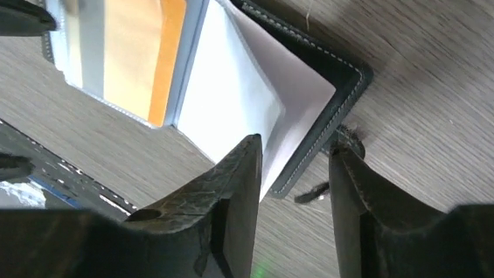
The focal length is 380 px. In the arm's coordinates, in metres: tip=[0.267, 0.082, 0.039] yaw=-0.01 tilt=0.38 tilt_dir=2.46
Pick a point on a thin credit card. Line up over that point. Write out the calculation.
Thin credit card: pixel (124, 11)
Going straight down, the gripper lands at: (307, 115)
Error right in the image ≈ -0.079 m
Error up in the image ≈ 0.039 m
Image right, in the arm's axes = (cos(yaw), sin(yaw)) = (cos(-0.01), sin(-0.01)) = (1.000, -0.010)
Image up, in the arm's axes = (-sin(yaw), cos(yaw)) = (0.010, 1.000)
Move = error right × image right + error up × image up = -0.079 × (1.000, -0.010) + 0.039 × (0.010, 1.000) = (-0.079, 0.040) m
New position = tip + move = (0.267, 0.082) + (-0.079, 0.040) = (0.188, 0.122) m
Distance to move = √((-0.079)² + 0.040²) = 0.089 m
Lined up before moving (within 0.02 m)? 0.089 ≥ 0.02, so no
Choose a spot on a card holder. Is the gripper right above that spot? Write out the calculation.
Card holder: pixel (343, 70)
Going straight down, the gripper lands at: (307, 115)
Error right in the image ≈ 0.013 m
Error up in the image ≈ 0.022 m
Image right, in the arm's axes = (cos(yaw), sin(yaw)) = (cos(-0.01), sin(-0.01)) = (1.000, -0.010)
Image up, in the arm's axes = (-sin(yaw), cos(yaw)) = (0.010, 1.000)
Move = error right × image right + error up × image up = 0.013 × (1.000, -0.010) + 0.022 × (0.010, 1.000) = (0.013, 0.022) m
New position = tip + move = (0.267, 0.082) + (0.013, 0.022) = (0.280, 0.104) m
Distance to move = √(0.013² + 0.022²) = 0.026 m
Lined up (within 0.02 m)? 0.026 ≥ 0.02, so no
